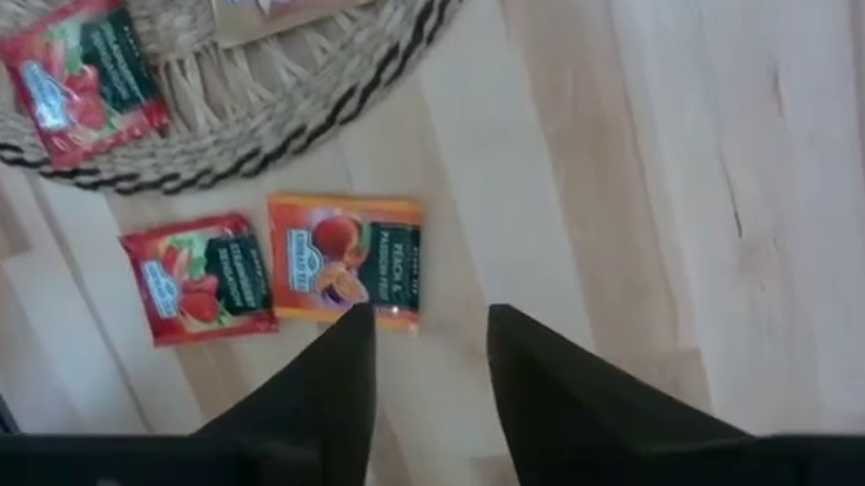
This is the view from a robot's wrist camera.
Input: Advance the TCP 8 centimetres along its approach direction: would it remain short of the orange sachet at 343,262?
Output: Yes
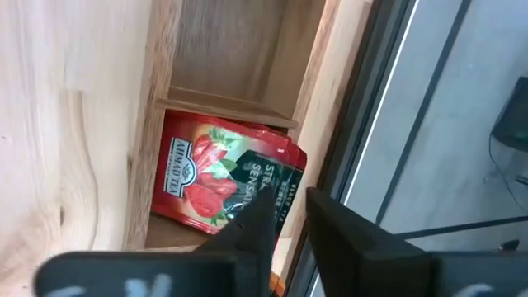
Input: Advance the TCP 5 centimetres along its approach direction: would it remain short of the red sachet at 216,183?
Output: No
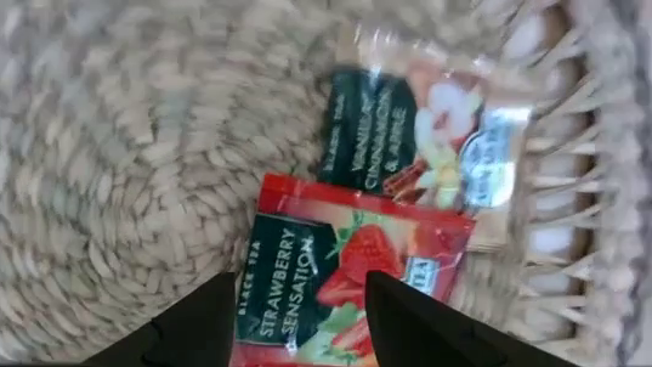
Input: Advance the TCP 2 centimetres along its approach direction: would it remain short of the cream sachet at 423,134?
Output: Yes
